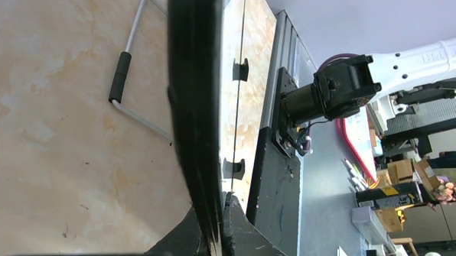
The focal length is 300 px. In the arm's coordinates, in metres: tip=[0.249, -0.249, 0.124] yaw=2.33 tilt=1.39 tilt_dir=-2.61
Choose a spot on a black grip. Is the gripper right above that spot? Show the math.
Black grip: pixel (125, 57)
Going straight down, the gripper lands at: (99, 231)
Error right in the picture ≈ -0.006 m (as if seen from straight overhead; perspective puts the point's pixel right of the landing spot)
Error up in the picture ≈ 0.158 m
Picture right, in the arm's axes = (cos(yaw), sin(yaw)) = (cos(2.33), sin(2.33)) = (-0.688, 0.725)
Picture up, in the arm's axes = (-sin(yaw), cos(yaw)) = (-0.725, -0.688)
Move = error right × picture right + error up × picture up = -0.006 × (-0.688, 0.725) + 0.158 × (-0.725, -0.688) = (-0.110, -0.113) m
New position = tip + move = (0.249, -0.249) + (-0.110, -0.113) = (0.139, -0.362) m
Distance to move = √((-0.110)² + (-0.113)²) = 0.158 m
Lined up (within 0.02 m)? 0.158 ≥ 0.02, so no
